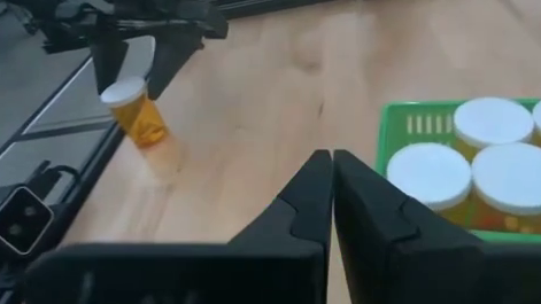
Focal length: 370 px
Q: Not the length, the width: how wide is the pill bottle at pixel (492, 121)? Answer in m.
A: About 0.048 m.
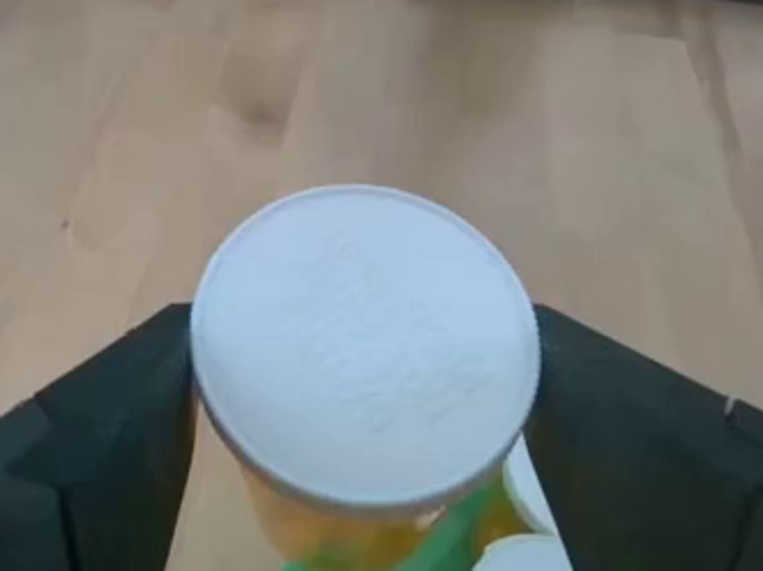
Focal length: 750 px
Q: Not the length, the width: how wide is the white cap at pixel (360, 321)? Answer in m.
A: About 0.044 m.
